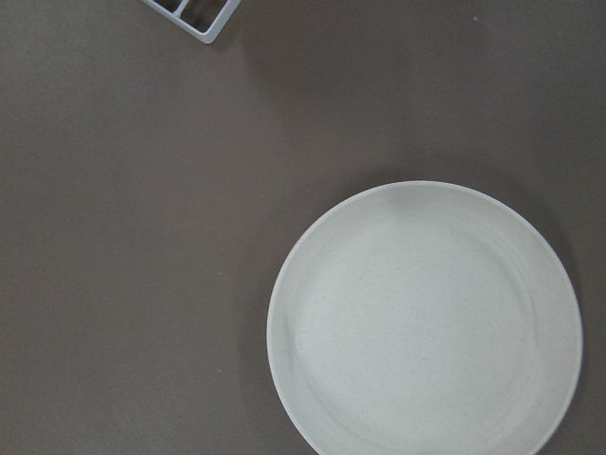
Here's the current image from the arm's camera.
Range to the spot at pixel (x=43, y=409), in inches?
12.3 in
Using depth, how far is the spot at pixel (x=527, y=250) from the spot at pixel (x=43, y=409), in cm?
35.5 cm
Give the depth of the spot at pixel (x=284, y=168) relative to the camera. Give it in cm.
31.3 cm
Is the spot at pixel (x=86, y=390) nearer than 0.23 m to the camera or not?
No
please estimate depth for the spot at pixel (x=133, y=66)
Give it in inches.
12.5 in
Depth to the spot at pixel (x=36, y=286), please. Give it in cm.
31.6 cm
